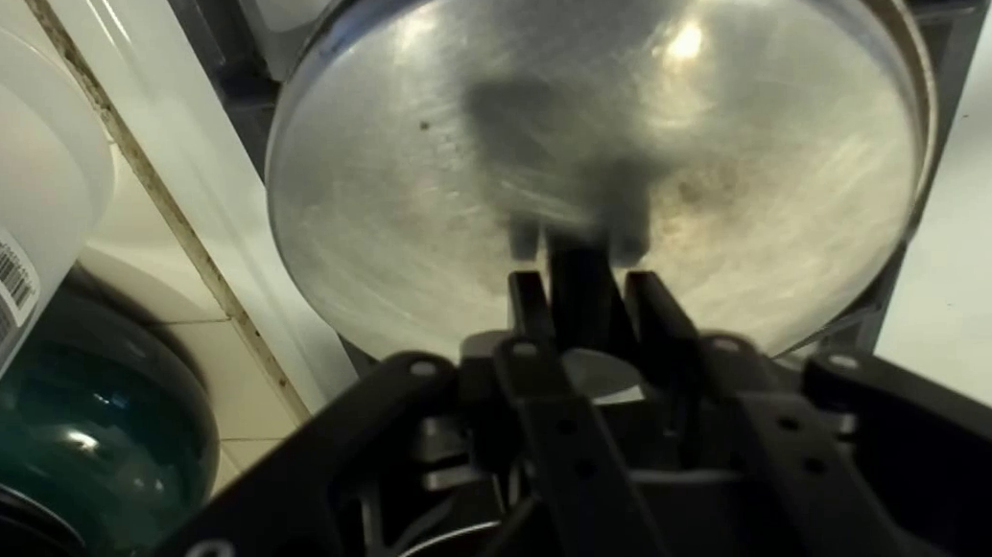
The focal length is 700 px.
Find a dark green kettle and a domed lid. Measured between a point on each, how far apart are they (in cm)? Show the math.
Dark green kettle: at (101, 429), depth ≈ 31.7 cm
Domed lid: at (436, 199), depth ≈ 15.7 cm
Difference across the image ≈ 18.4 cm
Depth difference = 31.7 - 15.7 = 16.0 cm
Straight-line distance = √(difference across the image² + depth difference²) = √(18.4² + 16.0²) = 24.4 cm
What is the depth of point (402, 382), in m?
0.115
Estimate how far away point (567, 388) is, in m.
0.114
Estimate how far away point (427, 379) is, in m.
0.116
